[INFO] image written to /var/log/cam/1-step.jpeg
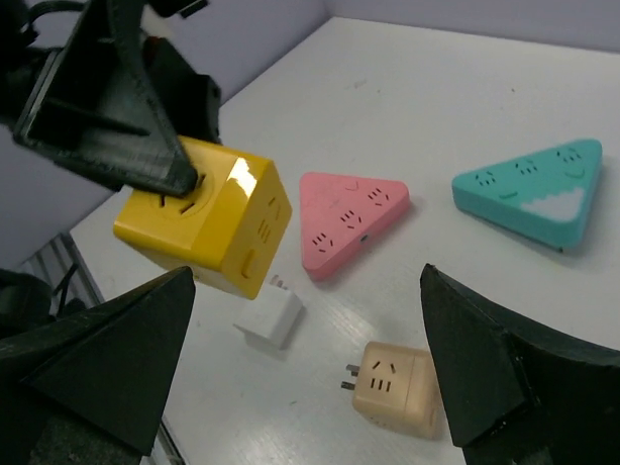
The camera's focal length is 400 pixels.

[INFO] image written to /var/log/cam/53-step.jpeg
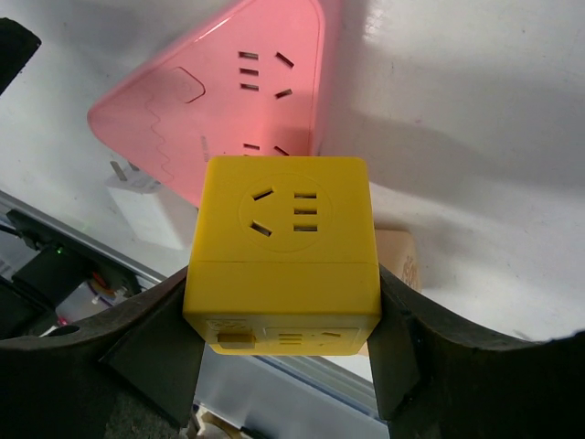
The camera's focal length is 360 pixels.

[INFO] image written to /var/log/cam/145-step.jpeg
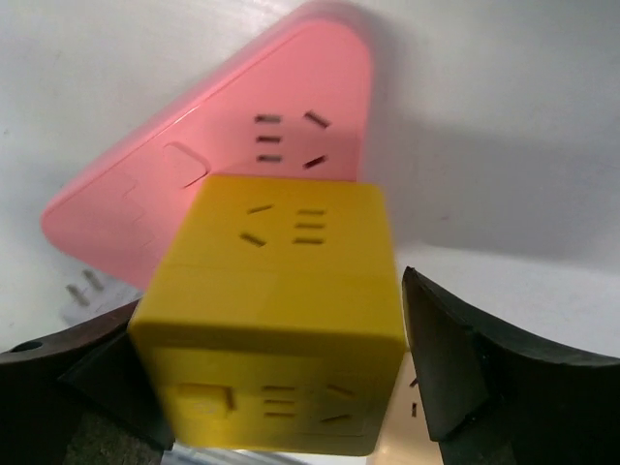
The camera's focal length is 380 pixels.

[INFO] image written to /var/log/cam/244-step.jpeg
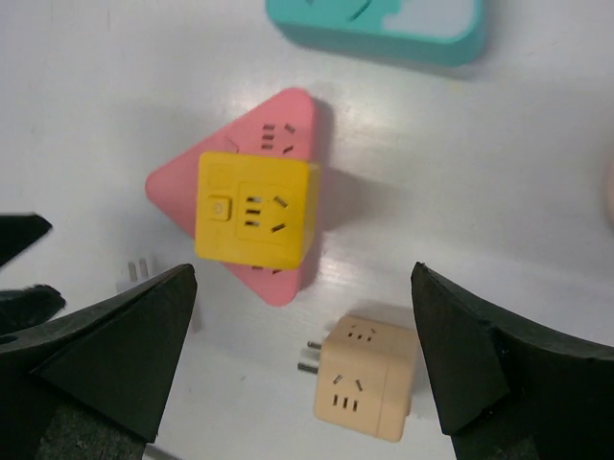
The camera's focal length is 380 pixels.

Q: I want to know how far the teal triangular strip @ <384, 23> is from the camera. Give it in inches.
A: 8.3 inches.
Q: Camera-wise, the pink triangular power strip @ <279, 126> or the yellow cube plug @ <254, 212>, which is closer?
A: The yellow cube plug.
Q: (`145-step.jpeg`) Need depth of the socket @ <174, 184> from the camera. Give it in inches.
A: 4.9 inches.
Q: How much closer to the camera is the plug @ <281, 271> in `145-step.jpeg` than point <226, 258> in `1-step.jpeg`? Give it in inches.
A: 3.3 inches.
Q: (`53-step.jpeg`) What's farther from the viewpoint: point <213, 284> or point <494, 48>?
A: Point <494, 48>.
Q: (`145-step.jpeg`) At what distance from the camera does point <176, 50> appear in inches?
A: 5.5 inches.
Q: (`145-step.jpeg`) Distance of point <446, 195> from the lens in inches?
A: 5.8 inches.
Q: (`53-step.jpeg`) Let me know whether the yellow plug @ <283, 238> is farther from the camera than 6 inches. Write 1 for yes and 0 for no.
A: 0
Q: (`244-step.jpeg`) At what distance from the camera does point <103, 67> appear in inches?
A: 12.9 inches.
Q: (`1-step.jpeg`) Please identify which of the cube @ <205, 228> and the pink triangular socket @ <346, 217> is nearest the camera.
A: The cube.
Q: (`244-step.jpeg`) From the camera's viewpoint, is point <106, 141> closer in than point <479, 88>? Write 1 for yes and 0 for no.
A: 0
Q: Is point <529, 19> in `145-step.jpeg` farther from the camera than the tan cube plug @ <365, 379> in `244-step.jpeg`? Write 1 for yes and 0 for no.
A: 0
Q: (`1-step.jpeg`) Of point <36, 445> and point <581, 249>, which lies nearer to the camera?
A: Point <36, 445>.
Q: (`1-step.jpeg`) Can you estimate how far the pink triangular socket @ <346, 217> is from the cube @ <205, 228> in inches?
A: 11.5 inches.
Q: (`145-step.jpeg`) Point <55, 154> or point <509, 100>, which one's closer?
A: Point <509, 100>.
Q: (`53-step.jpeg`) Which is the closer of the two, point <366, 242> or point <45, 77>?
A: Point <366, 242>.
